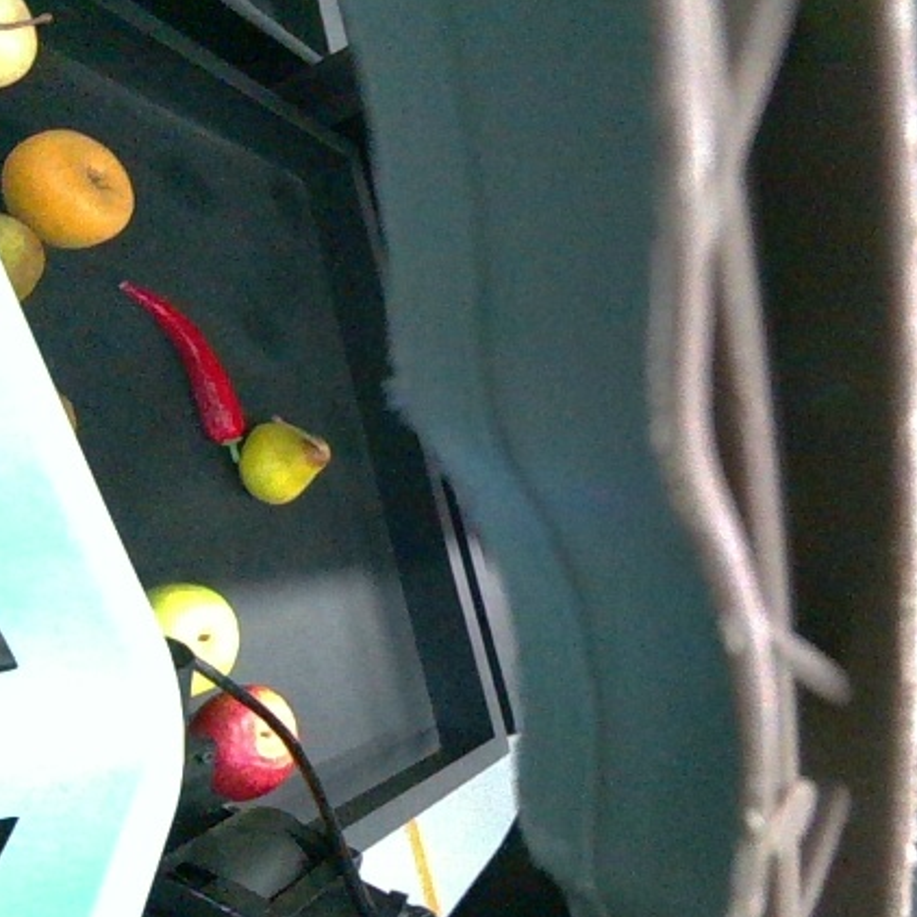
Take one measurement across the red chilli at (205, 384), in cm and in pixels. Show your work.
True size ≈ 13.6 cm
Opposite edges: (150, 289), (237, 439)
Size in the image = √((237 - 150)² + (439 - 289)²) = 173 px
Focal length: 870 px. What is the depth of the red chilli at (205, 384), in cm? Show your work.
Depth = focal length · true size / size in the image = 870 · 13.6 / 173 = 68.4 cm
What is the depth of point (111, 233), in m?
0.619
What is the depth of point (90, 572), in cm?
20.8
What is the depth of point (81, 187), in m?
0.589
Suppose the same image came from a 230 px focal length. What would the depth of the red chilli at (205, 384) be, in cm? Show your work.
Depth = focal length · true size / size in the image = 230 · 13.6 / 173 = 18.1 cm
